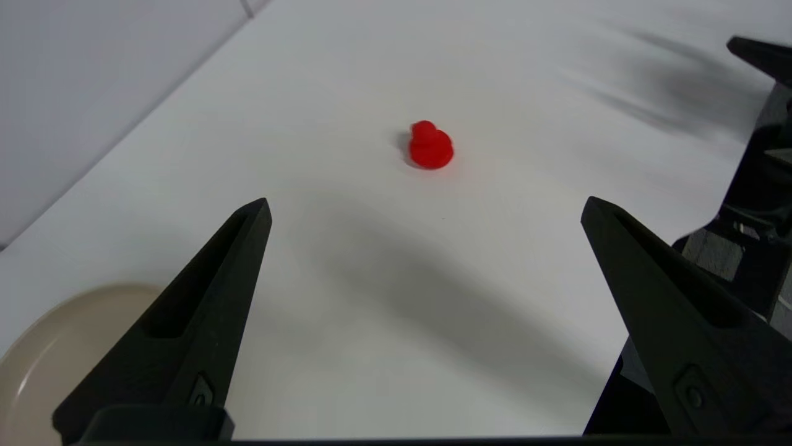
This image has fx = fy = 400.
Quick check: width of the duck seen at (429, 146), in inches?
I'd estimate 1.9 in.
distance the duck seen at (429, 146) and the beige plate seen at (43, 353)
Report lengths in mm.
Looks like 417 mm.
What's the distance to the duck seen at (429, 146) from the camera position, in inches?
16.0 in or so.
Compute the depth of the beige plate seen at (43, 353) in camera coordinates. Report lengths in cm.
Roughly 37.1 cm from the viewpoint.
